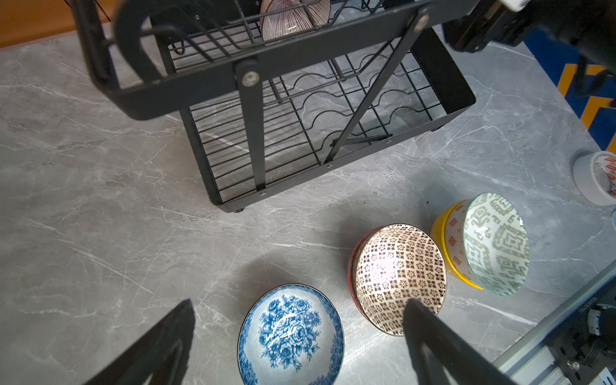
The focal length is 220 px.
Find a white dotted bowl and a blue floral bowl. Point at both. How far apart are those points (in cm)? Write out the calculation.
White dotted bowl: pixel (399, 277), depth ≈ 30.3 cm
Blue floral bowl: pixel (289, 336), depth ≈ 28.2 cm
Difference across the image ≈ 16.7 cm
Depth difference = 30.3 - 28.2 = 2.1 cm
Distance = √(difference across the image² + depth difference²) = √(16.7² + 2.1²) = 16.8 cm
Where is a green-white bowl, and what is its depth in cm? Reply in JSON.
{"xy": [496, 243], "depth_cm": 30.8}
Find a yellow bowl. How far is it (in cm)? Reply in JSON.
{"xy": [443, 240], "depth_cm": 28.9}
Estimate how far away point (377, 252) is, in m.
0.305
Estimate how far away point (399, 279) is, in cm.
30.2
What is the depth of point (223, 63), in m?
0.088
